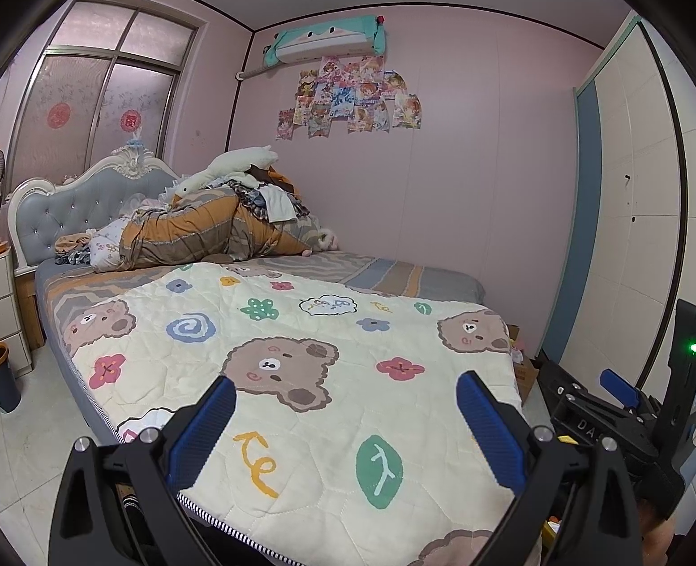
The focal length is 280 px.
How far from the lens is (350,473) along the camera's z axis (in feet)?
0.777

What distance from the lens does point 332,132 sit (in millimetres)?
1933

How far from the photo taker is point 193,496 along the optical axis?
6.74 inches

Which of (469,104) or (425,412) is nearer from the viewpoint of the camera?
(425,412)

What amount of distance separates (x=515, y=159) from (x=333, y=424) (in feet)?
6.345

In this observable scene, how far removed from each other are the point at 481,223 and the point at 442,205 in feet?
0.981

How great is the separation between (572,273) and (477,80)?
4.865 ft

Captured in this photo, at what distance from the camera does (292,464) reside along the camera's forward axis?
236 millimetres

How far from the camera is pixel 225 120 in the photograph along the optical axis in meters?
2.200

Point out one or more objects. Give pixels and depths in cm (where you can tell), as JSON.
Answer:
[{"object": "nightstand", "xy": [3, 304]}, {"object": "bear quilt", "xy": [301, 354], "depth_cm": 49.2}]

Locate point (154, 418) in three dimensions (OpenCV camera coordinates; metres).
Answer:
(-0.250, 0.170, 0.257)

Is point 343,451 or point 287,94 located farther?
point 287,94

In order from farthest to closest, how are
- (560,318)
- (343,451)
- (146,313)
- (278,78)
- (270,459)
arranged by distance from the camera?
(278,78) → (560,318) → (146,313) → (343,451) → (270,459)

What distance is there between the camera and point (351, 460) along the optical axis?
0.256 meters

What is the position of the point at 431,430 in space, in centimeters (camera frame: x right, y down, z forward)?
(11.2, 19.5, 31.8)

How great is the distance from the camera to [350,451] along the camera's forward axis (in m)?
0.269

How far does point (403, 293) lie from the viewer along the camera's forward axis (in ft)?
3.796

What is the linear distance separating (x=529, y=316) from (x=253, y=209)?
192.7 centimetres
